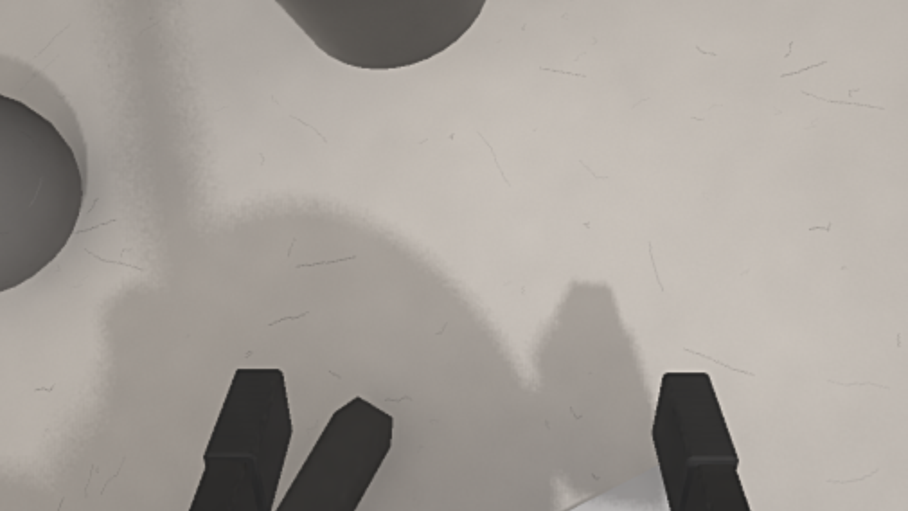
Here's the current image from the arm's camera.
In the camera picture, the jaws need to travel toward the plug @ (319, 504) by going down.
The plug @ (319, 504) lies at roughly 0.171 m from the camera.
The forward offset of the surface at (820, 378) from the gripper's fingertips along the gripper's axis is 0.019 m.
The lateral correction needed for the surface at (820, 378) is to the right.
